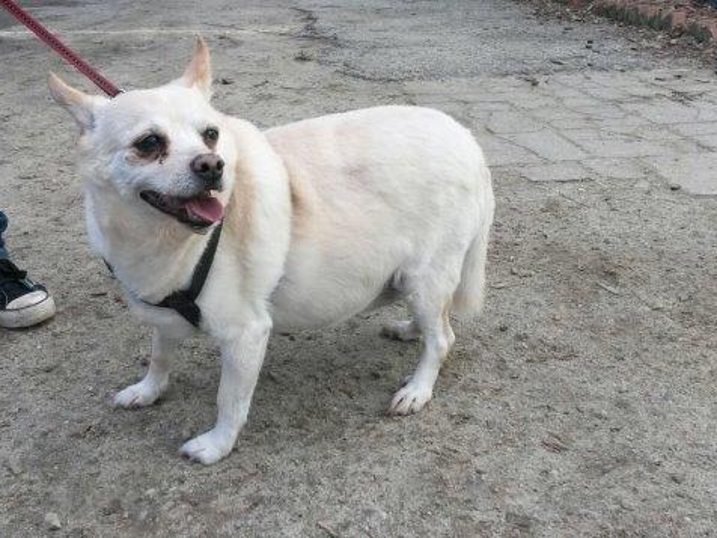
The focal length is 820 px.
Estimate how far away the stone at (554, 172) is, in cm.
368.9
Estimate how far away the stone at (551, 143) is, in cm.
402.3
